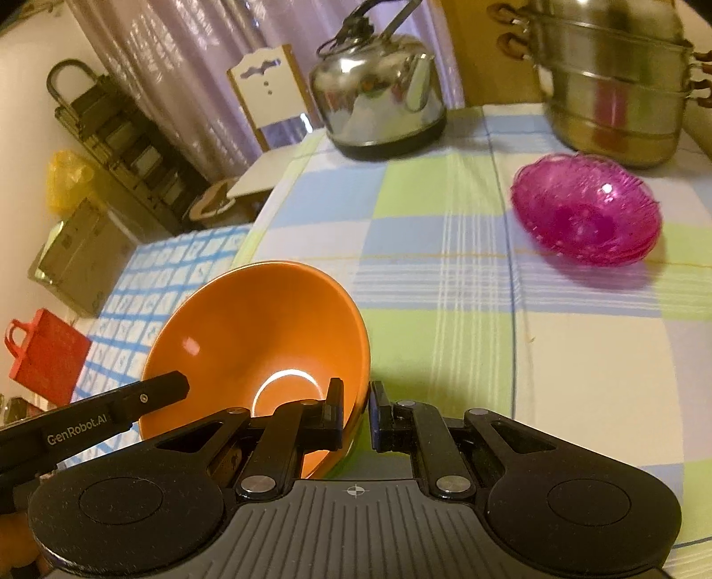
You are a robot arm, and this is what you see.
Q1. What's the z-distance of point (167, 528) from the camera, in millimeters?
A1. 40mm

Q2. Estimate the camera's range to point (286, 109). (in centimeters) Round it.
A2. 137cm

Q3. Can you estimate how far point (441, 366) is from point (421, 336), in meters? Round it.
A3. 0.04m

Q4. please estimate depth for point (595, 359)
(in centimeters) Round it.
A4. 24cm

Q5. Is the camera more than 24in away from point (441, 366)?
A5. No

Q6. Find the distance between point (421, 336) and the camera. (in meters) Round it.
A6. 0.32m

